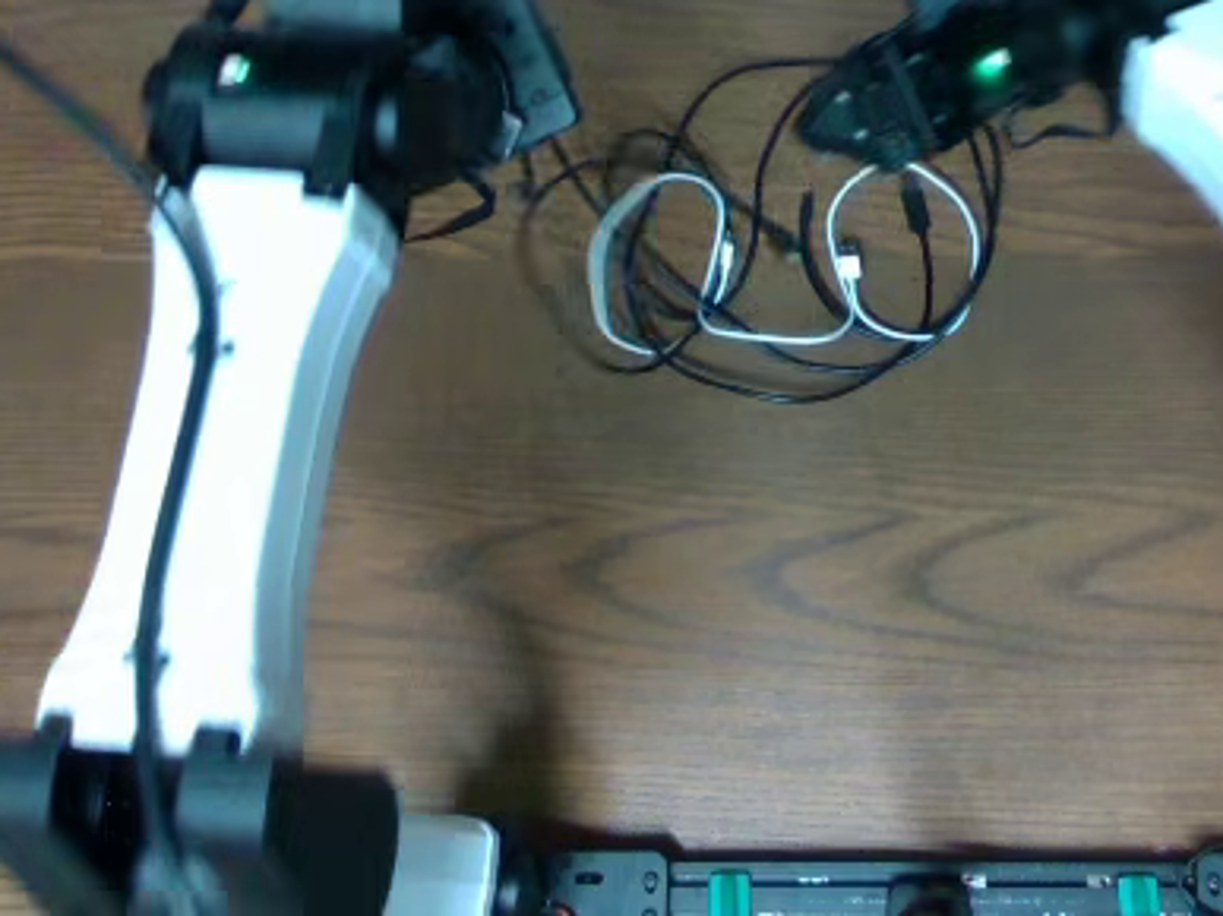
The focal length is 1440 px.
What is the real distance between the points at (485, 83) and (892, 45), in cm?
21.0
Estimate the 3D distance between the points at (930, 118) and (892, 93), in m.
0.03
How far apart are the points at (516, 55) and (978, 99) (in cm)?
23.4
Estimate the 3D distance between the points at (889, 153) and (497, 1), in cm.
21.4
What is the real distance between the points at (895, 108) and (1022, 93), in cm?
6.5
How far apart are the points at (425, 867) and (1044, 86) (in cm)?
45.6
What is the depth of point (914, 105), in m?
0.72
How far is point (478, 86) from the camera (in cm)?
59.5
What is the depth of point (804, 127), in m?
0.79
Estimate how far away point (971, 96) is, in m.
0.73
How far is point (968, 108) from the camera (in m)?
0.74
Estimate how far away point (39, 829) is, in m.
0.39
